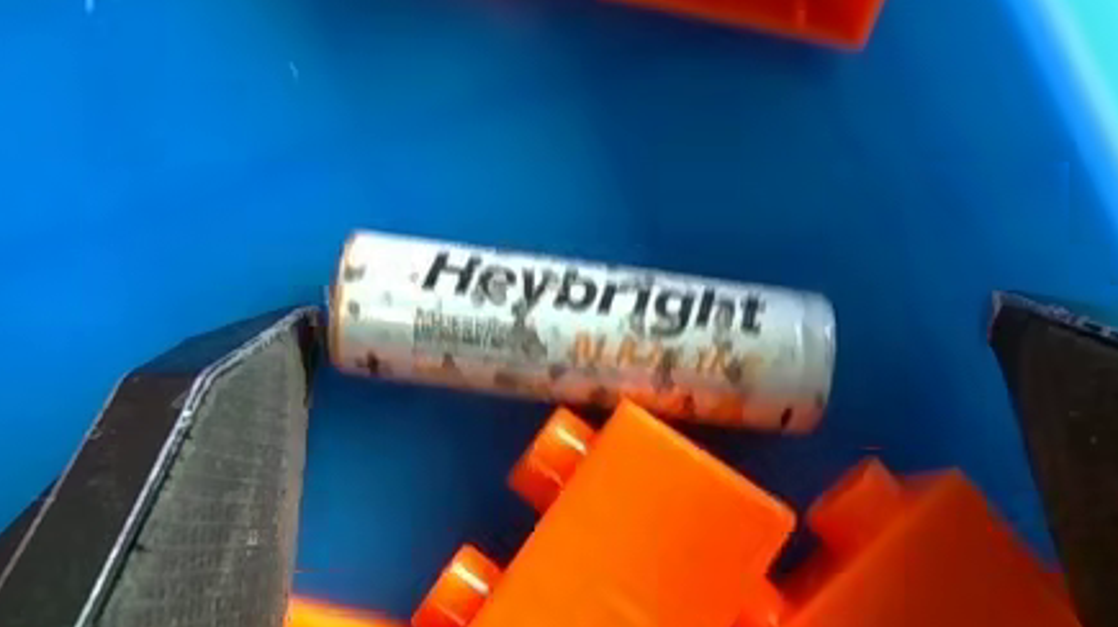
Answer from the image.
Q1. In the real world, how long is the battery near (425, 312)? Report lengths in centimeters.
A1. 5.0 centimeters

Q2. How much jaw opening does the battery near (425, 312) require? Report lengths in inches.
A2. 0.6 inches

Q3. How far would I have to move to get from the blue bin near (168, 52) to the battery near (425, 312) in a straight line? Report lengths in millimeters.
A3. 47 millimeters

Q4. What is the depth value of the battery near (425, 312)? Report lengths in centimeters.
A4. 10.0 centimeters

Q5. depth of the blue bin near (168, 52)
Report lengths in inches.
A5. 4.6 inches

